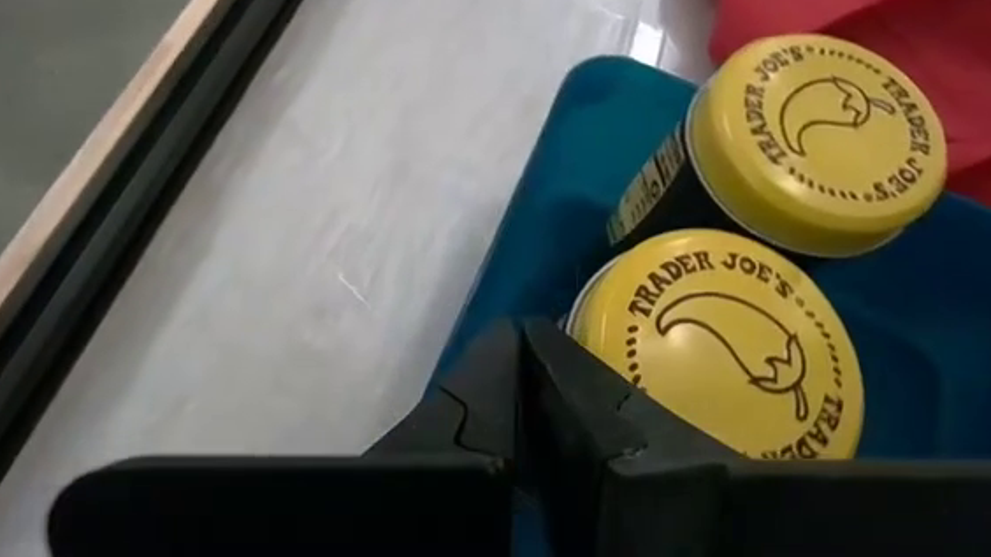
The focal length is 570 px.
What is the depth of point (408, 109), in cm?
23.9
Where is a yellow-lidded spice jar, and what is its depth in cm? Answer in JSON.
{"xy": [701, 313], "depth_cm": 9.6}
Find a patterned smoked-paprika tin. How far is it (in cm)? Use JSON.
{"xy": [800, 162], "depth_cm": 11.0}
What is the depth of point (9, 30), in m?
1.238
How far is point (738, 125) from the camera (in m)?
0.114
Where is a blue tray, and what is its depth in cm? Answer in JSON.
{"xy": [925, 296], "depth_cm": 19.9}
